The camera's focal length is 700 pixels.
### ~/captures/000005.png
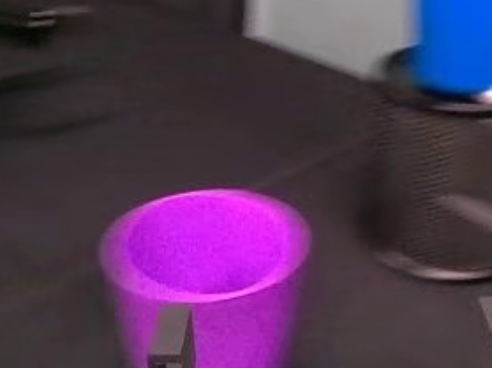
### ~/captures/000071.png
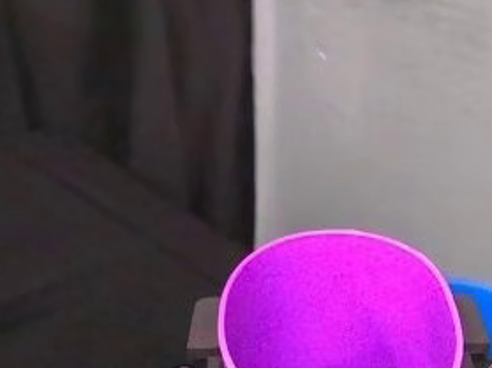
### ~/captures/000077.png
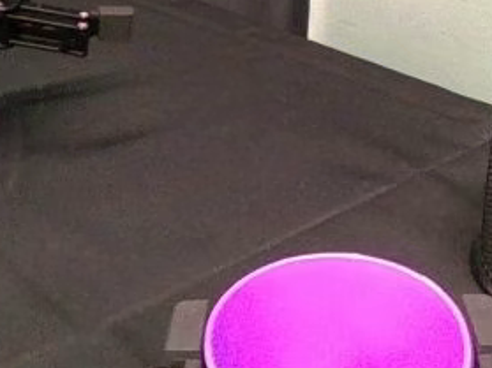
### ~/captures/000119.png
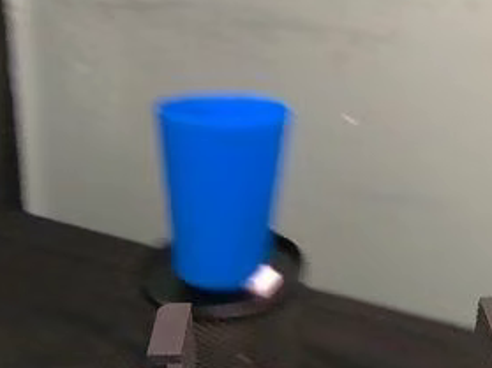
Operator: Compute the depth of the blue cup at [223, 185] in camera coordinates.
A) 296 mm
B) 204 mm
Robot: A) 296 mm
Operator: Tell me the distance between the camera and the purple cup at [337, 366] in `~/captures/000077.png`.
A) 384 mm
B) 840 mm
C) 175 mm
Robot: C) 175 mm
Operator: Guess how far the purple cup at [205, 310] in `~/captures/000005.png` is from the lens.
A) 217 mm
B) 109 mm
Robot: A) 217 mm
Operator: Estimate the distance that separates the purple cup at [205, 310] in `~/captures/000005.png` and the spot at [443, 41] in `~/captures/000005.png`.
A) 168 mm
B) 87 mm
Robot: A) 168 mm
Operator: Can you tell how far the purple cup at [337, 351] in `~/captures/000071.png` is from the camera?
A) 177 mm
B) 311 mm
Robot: A) 177 mm
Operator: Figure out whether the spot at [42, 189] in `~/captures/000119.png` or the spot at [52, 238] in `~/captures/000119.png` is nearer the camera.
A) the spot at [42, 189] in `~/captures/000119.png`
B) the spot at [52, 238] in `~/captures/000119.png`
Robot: B) the spot at [52, 238] in `~/captures/000119.png`
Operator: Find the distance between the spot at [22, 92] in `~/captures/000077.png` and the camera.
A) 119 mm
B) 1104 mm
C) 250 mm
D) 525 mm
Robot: D) 525 mm
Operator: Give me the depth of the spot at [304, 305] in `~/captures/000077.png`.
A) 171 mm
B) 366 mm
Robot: A) 171 mm
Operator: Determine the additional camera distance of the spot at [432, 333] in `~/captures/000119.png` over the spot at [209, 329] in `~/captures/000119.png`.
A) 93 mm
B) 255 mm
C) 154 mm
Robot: C) 154 mm
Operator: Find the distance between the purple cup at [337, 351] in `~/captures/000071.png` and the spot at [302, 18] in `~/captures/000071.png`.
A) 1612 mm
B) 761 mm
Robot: B) 761 mm
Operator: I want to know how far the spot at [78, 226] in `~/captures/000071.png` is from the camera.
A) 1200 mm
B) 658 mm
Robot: B) 658 mm
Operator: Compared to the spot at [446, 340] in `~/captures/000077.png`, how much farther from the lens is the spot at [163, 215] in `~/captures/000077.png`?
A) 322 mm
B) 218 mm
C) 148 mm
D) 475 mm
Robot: B) 218 mm
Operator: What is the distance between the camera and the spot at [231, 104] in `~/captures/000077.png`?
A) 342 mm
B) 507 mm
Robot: B) 507 mm
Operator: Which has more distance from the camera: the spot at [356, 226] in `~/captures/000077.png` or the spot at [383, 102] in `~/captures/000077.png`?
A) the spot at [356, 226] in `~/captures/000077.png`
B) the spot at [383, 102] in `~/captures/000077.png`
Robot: B) the spot at [383, 102] in `~/captures/000077.png`
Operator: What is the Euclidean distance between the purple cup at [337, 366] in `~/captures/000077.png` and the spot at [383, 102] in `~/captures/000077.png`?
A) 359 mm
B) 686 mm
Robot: A) 359 mm
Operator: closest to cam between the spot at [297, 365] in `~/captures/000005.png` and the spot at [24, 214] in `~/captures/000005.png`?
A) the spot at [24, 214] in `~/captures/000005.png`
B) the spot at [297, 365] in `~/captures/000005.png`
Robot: B) the spot at [297, 365] in `~/captures/000005.png`
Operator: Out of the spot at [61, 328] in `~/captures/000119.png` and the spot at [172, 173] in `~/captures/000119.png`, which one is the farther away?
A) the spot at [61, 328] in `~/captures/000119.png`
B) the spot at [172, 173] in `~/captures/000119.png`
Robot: A) the spot at [61, 328] in `~/captures/000119.png`
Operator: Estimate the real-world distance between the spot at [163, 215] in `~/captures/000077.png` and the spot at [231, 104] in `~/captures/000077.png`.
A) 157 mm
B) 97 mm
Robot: A) 157 mm
